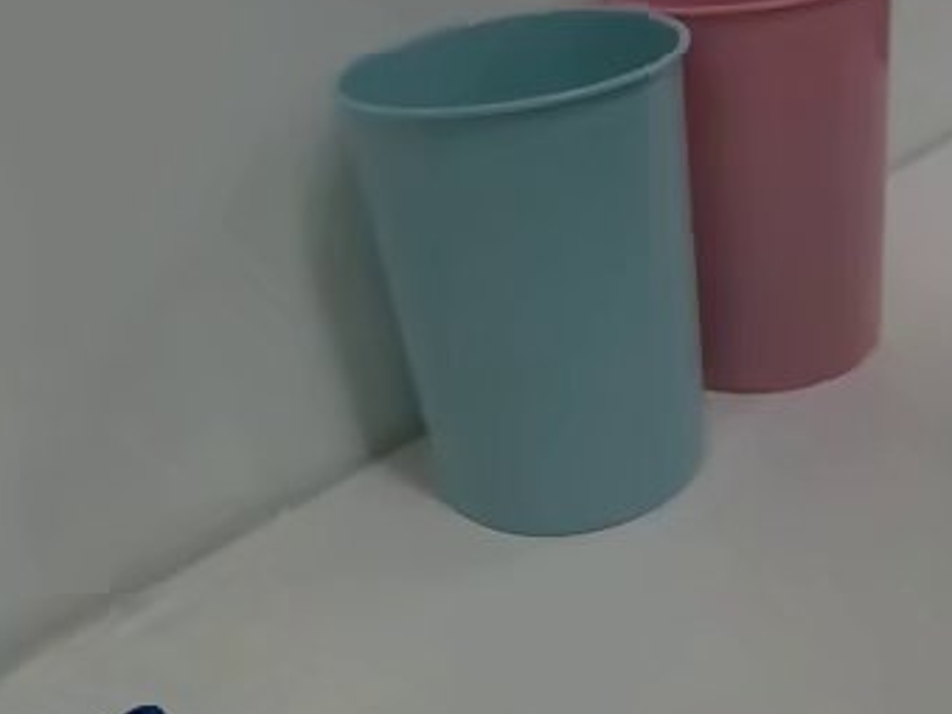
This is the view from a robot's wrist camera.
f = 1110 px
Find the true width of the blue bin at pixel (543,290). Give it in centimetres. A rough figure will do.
roughly 15 cm
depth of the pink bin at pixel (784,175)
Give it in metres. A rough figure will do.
roughly 0.58 m
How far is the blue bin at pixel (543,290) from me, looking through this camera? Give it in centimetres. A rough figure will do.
roughly 49 cm
